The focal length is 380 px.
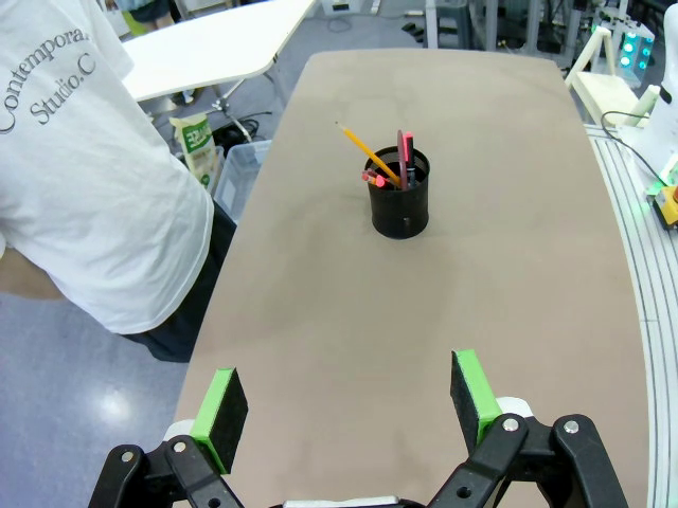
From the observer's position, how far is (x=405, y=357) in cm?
44.3

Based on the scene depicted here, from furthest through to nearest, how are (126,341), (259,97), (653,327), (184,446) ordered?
(259,97), (126,341), (653,327), (184,446)

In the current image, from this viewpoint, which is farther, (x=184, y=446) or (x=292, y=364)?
(x=292, y=364)

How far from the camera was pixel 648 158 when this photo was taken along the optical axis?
65.4cm

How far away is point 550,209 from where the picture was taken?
20.42 inches

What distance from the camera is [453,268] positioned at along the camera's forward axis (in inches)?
19.48

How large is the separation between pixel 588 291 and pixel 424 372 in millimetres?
251

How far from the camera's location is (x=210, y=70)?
3.017 feet

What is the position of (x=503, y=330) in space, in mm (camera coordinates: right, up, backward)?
(199, -83, -438)

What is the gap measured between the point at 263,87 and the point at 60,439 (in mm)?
2546

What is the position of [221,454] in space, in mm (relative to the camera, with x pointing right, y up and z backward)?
(-41, -66, -117)

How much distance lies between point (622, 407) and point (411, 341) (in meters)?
0.286

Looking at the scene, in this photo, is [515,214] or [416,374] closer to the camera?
[416,374]

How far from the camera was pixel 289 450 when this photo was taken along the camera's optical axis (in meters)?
0.404

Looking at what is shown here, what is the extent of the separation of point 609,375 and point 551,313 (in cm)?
11.3

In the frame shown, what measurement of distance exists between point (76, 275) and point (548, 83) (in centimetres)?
97.8

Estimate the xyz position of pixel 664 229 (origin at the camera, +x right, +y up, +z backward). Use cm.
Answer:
(67.8, 7.1, -60.1)

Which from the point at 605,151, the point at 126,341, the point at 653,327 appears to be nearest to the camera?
the point at 653,327

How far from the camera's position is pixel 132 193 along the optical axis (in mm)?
534

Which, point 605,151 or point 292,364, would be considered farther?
point 605,151

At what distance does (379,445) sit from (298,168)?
45.3 cm

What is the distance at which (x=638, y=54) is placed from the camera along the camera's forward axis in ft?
6.132

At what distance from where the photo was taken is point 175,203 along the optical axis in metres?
0.622
